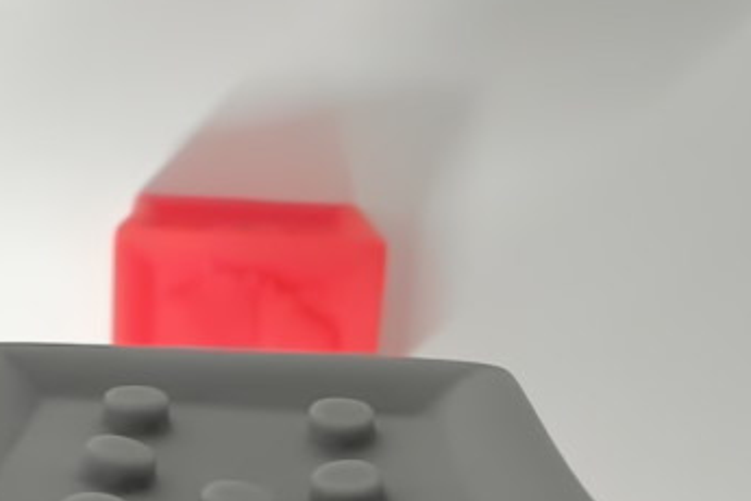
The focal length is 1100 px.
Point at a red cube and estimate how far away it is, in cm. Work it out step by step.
Location: (216, 273)
Endpoints: (115, 268), (385, 278)
Size in the image = √((385 − 115)² + (278 − 268)²) = 270 px
Physical size ≈ 5.3 cm
Depth = focal length × physical size ÷ size in the image = 1100 × 5.3 ÷ 270 = 21.6 cm
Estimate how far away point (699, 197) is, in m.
0.264
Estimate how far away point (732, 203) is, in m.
0.264
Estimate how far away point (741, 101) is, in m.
0.257
